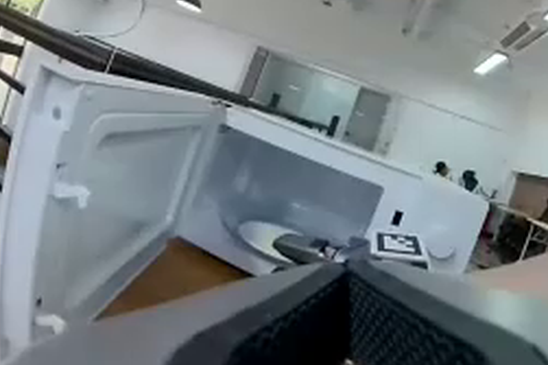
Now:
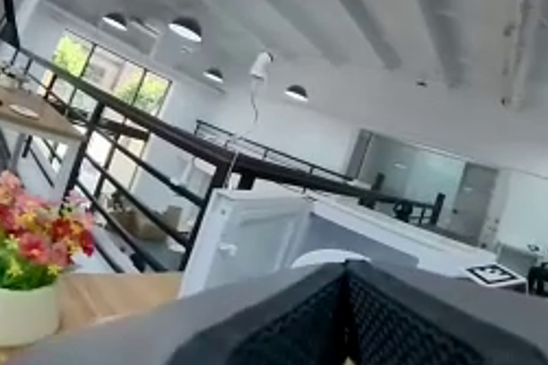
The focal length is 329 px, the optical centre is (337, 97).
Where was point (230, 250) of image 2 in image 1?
[77, 196]
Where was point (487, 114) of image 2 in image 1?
[388, 41]
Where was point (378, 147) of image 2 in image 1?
[274, 67]
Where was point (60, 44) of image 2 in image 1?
out of view
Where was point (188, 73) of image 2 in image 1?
out of view
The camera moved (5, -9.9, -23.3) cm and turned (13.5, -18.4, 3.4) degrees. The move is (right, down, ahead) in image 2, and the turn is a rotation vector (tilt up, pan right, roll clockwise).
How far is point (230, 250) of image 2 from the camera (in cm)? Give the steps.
Same point in image 1: (77, 196)
Lens distortion: too large to triangulate
Depth by eye ~ 42.7 cm
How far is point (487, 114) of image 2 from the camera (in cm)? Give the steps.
Same point in image 1: (388, 41)
Lens distortion: too large to triangulate
Depth by eye ~ 570.4 cm
